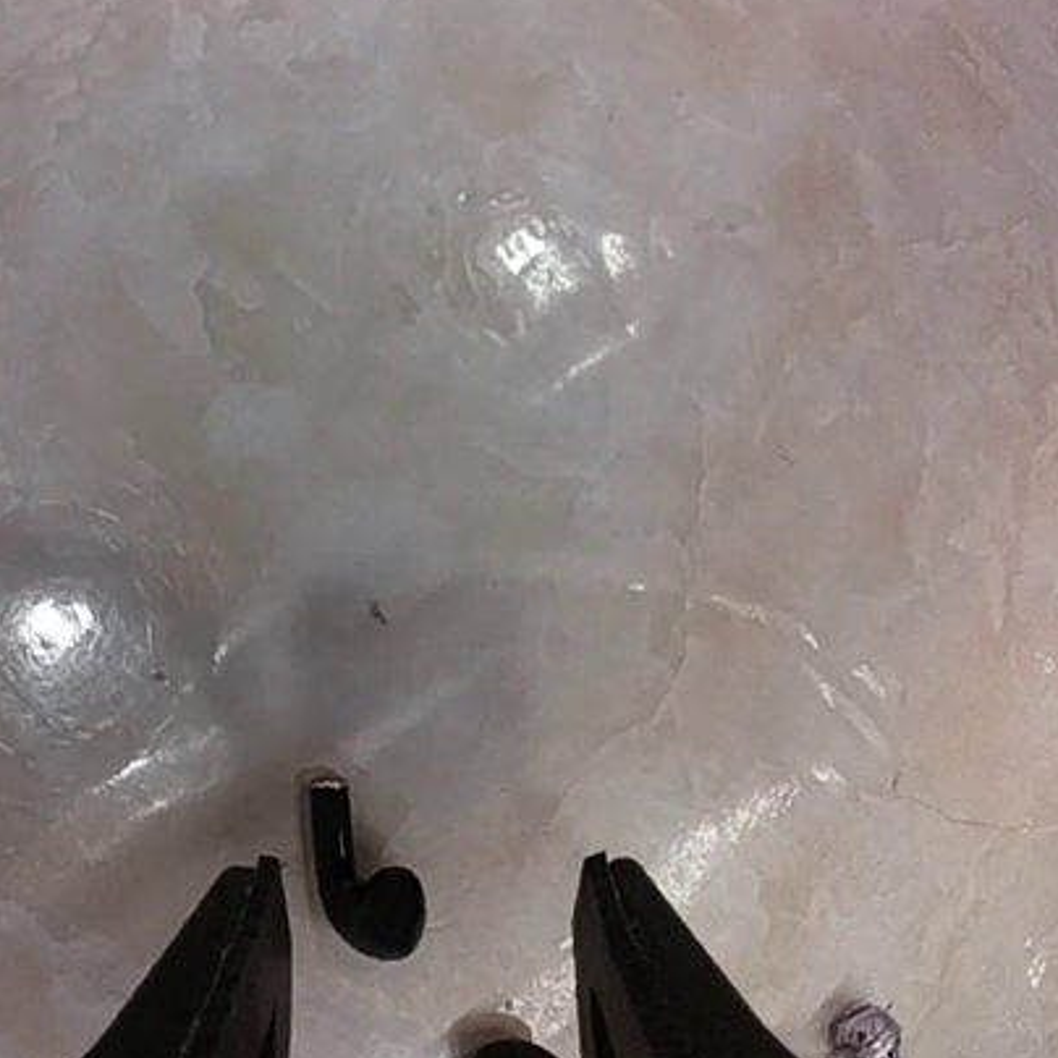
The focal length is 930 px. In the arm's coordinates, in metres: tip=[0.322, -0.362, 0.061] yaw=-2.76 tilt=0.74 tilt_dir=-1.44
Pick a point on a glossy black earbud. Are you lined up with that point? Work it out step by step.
Glossy black earbud: pixel (378, 912)
Where the gripper would land if it went straight down: (363, 835)
Gap right in the picture ≈ 0.001 m
Gap up in the picture ≈ -0.013 m
Picture right, in the arm's axes = (cos(yaw), sin(yaw)) = (cos(-2.76), sin(-2.76)) = (-0.928, -0.372)
Picture up, in the arm's axes = (-sin(yaw), cos(yaw)) = (0.372, -0.928)
Move = gap right * picture right + gap up * picture up = 0.001 * (-0.928, -0.372) + (-0.013) * (0.372, -0.928) = (-0.006, 0.012) m
New position = tip + move = (0.322, -0.362) + (-0.006, 0.012) = (0.316, -0.350) m
Distance to move = sqrt((-0.006)^2 + 0.012^2) = 0.013 m
Lined up (within 0.02 m)? 0.013 < 0.02, so yes
